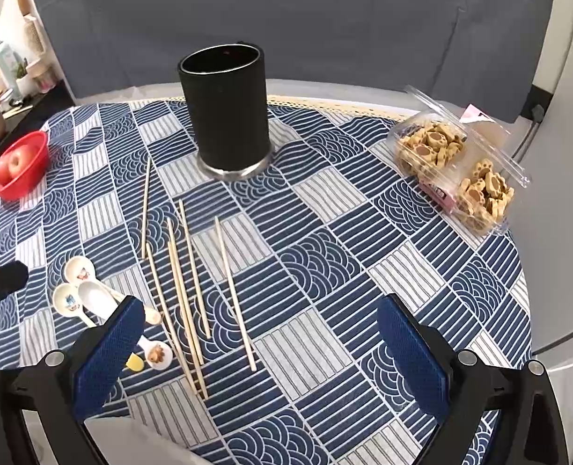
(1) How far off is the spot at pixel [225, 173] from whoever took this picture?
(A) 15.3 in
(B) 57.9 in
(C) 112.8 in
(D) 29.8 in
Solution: A
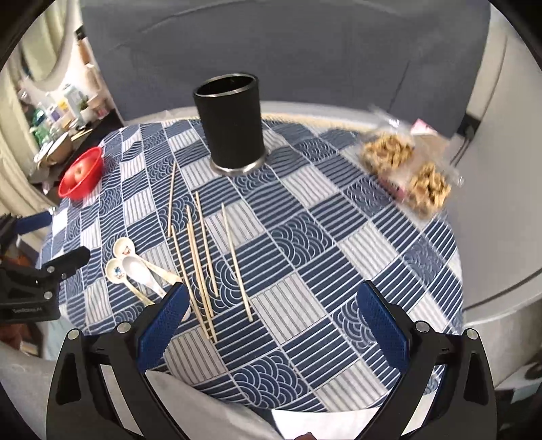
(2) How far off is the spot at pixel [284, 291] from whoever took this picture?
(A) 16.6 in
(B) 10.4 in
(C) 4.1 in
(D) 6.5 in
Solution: B
